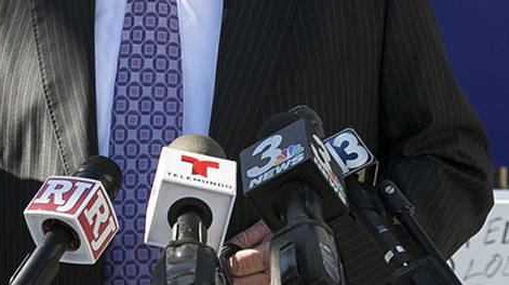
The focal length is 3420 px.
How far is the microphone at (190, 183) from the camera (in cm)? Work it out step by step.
Edges: (206, 136), (207, 246)
True span across the view ≈ 9.8 cm
Apparent span = √((207 − 206)² + (246 − 136)²) = 110 px
Depth = focal length × true span ÷ apparent span = 3420 × 9.8 ÷ 110 = 304.7 cm
